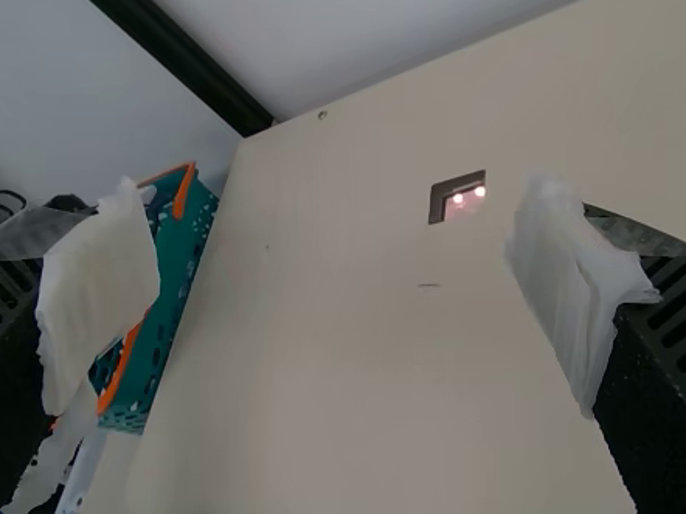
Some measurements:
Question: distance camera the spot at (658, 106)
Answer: It's about 505 millimeters away.

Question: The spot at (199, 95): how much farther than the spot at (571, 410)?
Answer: Looks like 431 millimeters.

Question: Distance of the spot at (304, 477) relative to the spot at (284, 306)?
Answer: Around 192 millimeters.

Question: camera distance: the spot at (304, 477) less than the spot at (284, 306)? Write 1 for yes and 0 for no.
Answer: 1

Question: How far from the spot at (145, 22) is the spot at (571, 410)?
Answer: 680 millimeters or so.

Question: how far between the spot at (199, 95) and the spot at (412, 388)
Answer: About 549 millimeters, straight-line.

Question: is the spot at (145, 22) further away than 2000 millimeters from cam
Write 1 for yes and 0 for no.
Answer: 0

